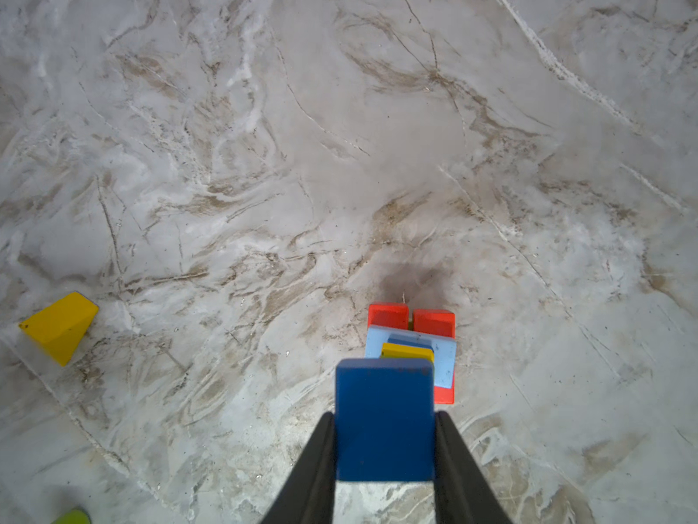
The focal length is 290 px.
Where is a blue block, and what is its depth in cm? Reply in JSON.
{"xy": [384, 415], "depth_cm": 8.8}
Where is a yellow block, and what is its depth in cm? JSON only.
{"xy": [56, 328], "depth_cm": 24.7}
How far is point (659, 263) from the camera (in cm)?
25.2
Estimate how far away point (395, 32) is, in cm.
27.5
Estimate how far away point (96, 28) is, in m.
0.288
